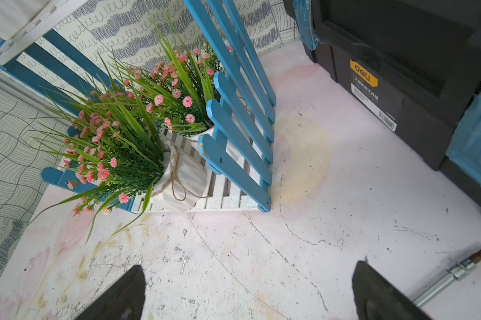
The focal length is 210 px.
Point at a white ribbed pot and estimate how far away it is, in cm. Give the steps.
Location: (177, 190)
Edge pixels: (174, 211), (186, 153)
Span in pixels = sqrt((186 - 174)^2 + (211 - 153)^2) = 59 px
True span: about 8.8 cm
Distance = focal length * true span / span in pixels = 210 * 8.8 / 59 = 31.3 cm
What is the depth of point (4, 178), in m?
0.62
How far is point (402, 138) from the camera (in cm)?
26.7
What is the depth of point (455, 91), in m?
0.15
